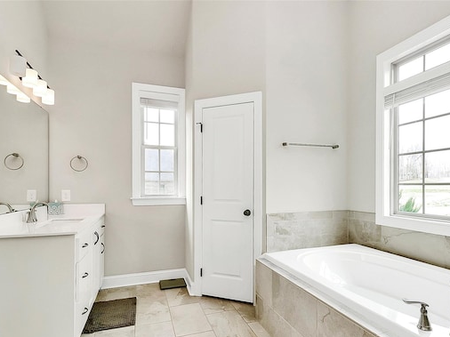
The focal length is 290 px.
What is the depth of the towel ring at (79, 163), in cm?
322.1
